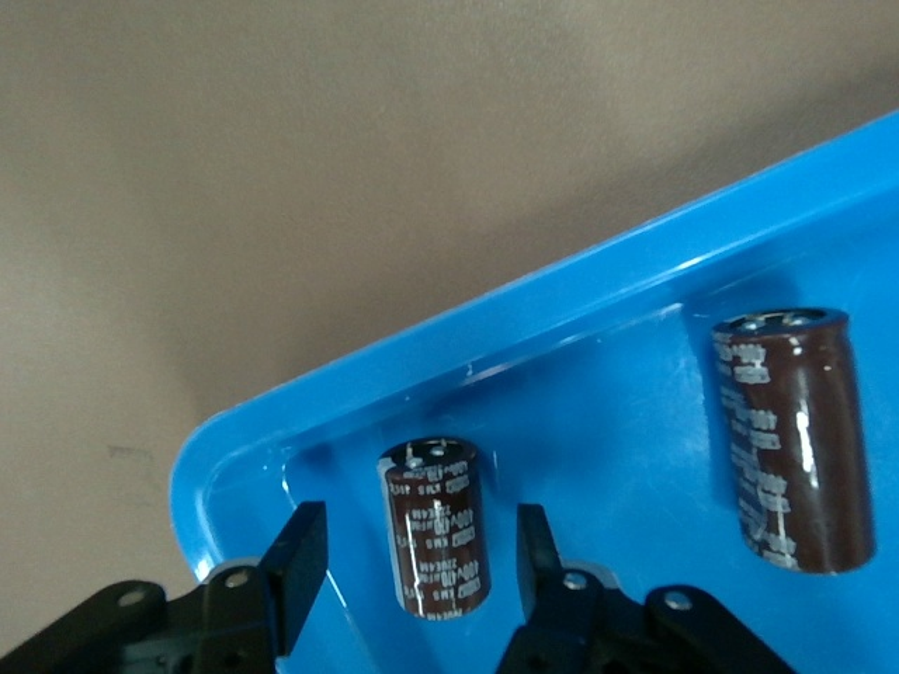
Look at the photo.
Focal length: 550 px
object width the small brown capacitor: 27 mm
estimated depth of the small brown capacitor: 148 mm
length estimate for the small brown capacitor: 51 mm
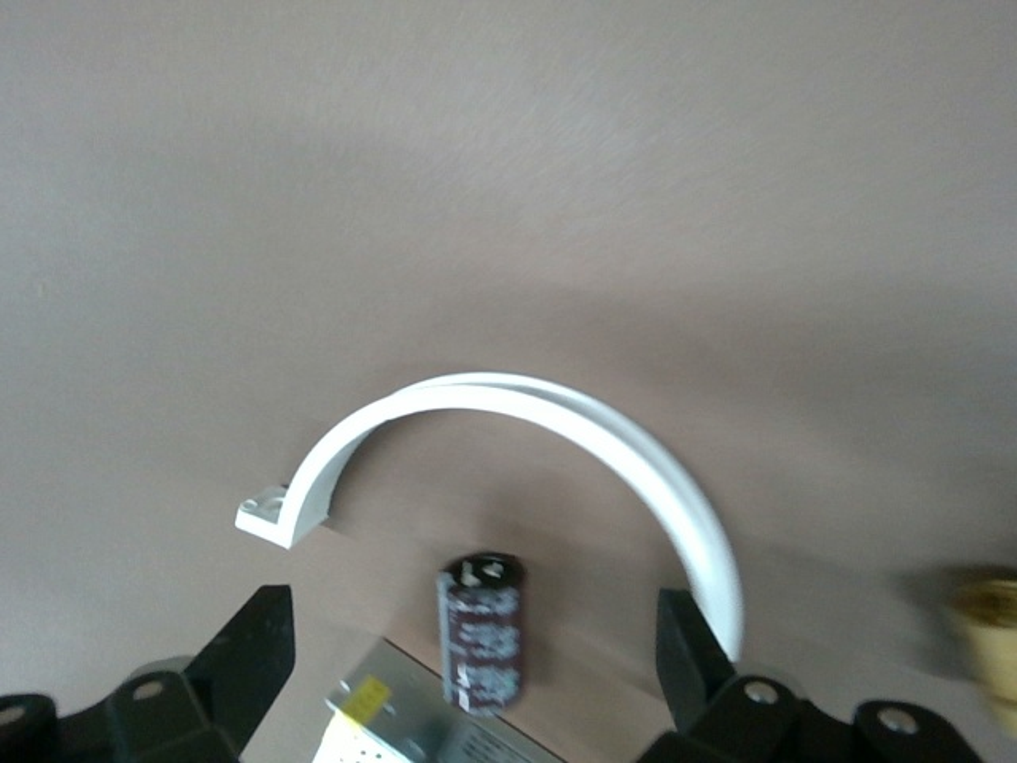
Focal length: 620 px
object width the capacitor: 28 mm
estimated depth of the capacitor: 203 mm
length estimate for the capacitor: 54 mm
